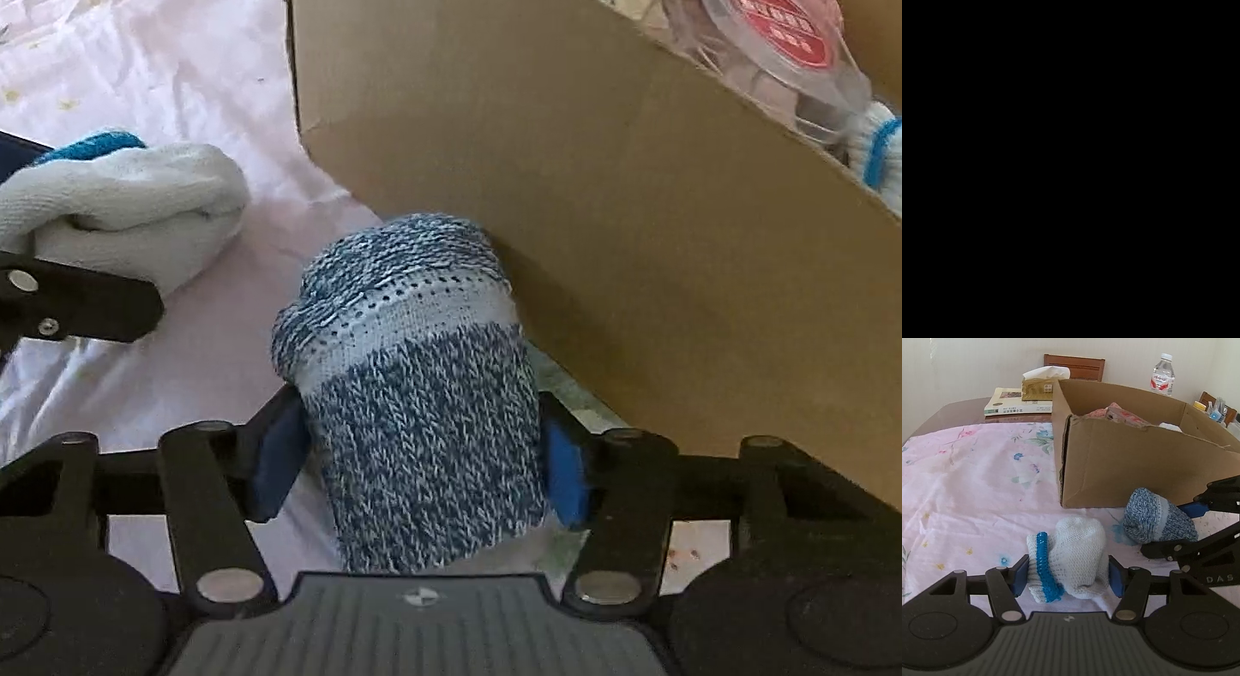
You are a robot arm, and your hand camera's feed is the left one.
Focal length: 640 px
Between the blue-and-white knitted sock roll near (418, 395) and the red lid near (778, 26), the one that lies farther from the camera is the red lid.
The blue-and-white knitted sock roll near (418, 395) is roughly 4.9 cm across.
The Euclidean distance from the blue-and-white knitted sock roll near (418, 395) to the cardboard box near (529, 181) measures 5.1 cm.
